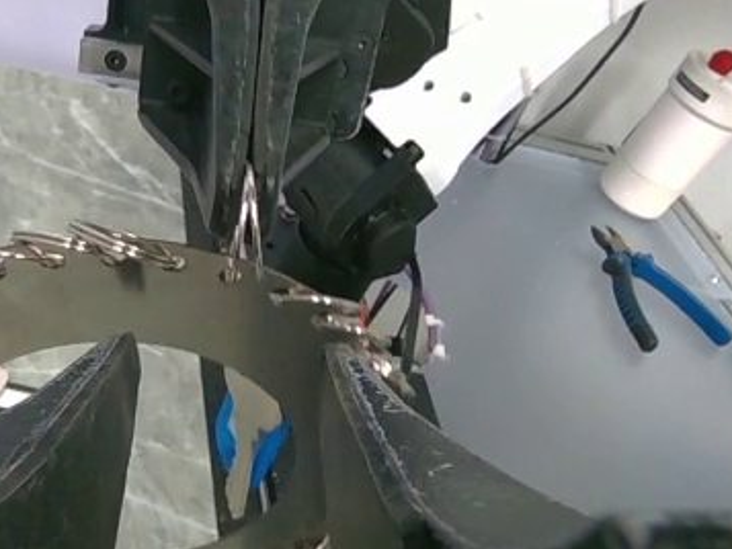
Q: Estimate how far from the lens the surface at (245, 56) is. (Unit: inches) No need to be exact. Don't use digits.
A: six inches
Q: Estimate how far from the lens the surface at (355, 507) is. (Unit: inches) No need to be exact. Don't use digits.
A: four inches
Q: Estimate how far from the lens the surface at (201, 390) is. (Unit: inches) No need to be exact. Don't use digits.
A: nineteen inches
Q: Estimate how far from the lens the surface at (681, 107) is. (Unit: inches) No need to be exact. Don't use digits.
A: thirty-two inches
Q: Estimate how far from the lens the surface at (413, 324) is. (Unit: inches) No need to be exact. Don't use digits.
A: twenty-three inches
